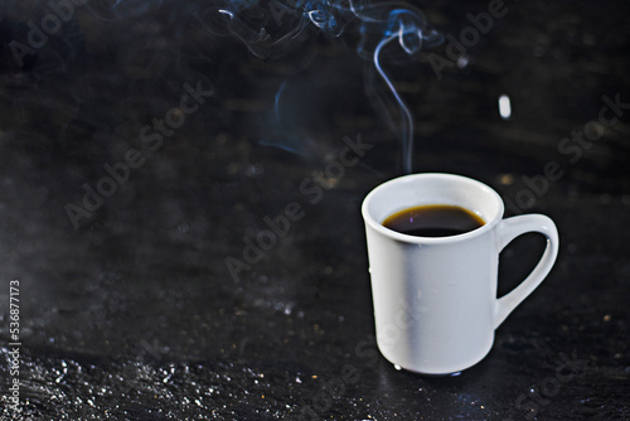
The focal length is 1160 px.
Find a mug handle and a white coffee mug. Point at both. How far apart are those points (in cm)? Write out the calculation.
Mug handle: pixel (539, 269), depth ≈ 67.3 cm
White coffee mug: pixel (442, 272), depth ≈ 63.7 cm
Offset in the image plane ≈ 6.0 cm
Depth offset = 67.3 - 63.7 = 3.6 cm
Total distance = √(offset in the image plane² + depth offset²) = √(6.0² + 3.6²) = 7.0 cm
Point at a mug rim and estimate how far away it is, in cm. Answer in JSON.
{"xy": [430, 240], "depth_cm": 62.6}
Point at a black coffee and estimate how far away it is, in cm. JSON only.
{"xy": [434, 221], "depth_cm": 67.7}
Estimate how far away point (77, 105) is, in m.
0.855
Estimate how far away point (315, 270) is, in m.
0.772
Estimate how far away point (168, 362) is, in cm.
69.0
